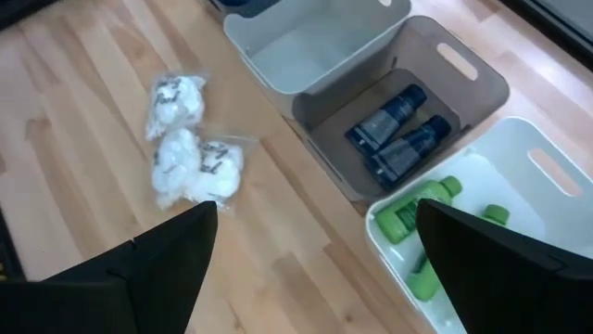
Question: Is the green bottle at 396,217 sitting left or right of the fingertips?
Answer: It's right for the green bottle at 396,217.

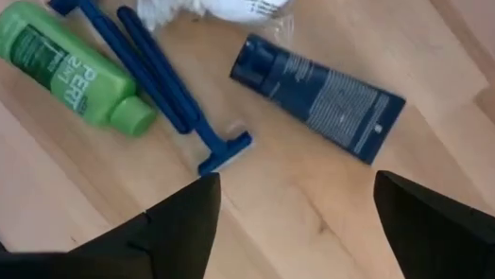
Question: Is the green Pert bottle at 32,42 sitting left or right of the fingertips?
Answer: It's left for the green Pert bottle at 32,42.

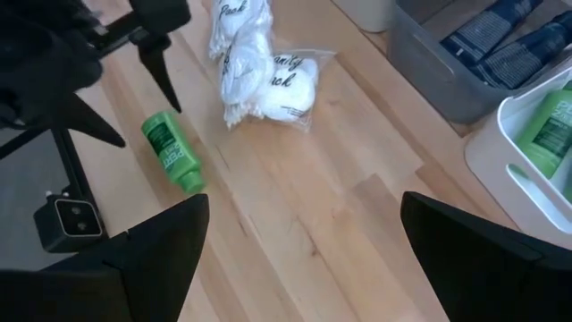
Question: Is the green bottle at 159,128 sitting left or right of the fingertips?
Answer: It's left for the green bottle at 159,128.

